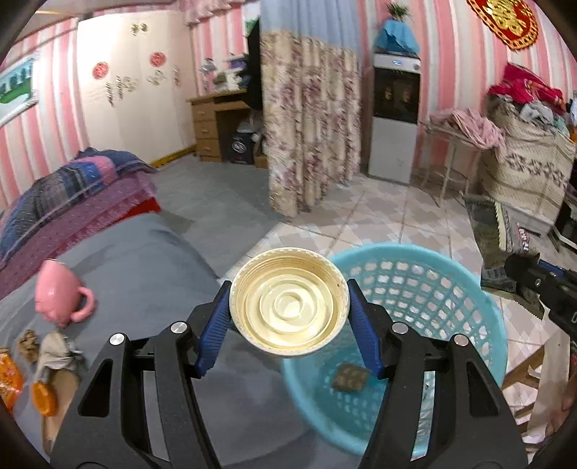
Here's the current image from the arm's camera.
Prompt: Say the depth of pixel (402, 148). Give it in cm.
Response: 143.9 cm

Prompt: What's the camera's distance to pixel (439, 239)? Give it in cm.
Response: 103.0 cm

Prompt: I need to know: is the cream lid at pixel (289, 307) over 5 cm from the camera?
Response: Yes

Prompt: Distance of pixel (295, 115) from the lens? Give it in cm.
Response: 90.7 cm

Prompt: Which is nearer to the camera, would you say: pixel (339, 42) or pixel (267, 183)?
Response: Pixel (339, 42)

Prompt: Looking at this photo, would you say pixel (397, 119) is nearer to the camera than pixel (218, 250)?
Response: No

